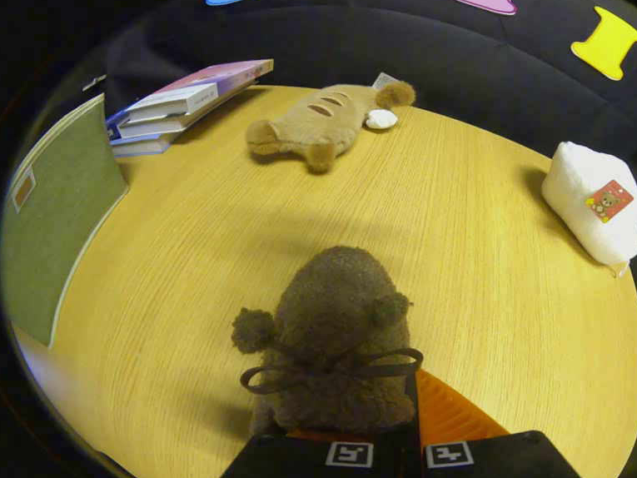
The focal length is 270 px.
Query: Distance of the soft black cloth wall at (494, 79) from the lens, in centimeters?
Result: approximately 37.5 cm
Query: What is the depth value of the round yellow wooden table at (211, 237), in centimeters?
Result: approximately 25.5 cm
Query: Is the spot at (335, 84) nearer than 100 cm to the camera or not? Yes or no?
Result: yes
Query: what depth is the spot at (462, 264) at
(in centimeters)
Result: approximately 22.2 cm
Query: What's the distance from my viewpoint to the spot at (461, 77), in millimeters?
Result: approximately 407 mm
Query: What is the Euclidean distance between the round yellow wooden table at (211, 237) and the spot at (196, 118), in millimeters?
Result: approximately 225 mm
